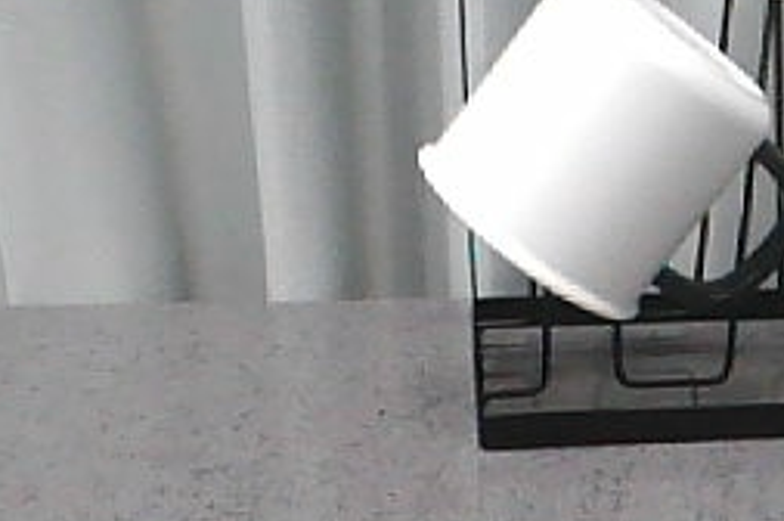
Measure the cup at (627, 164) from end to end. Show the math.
True span ≈ 12.6 cm
Edges: (494, 62), (768, 274)
Apparent span = √((768 − 494)² + (274 − 62)²) = 346 px
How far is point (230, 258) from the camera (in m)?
0.730
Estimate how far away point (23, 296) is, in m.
0.719
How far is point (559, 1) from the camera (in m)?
0.483
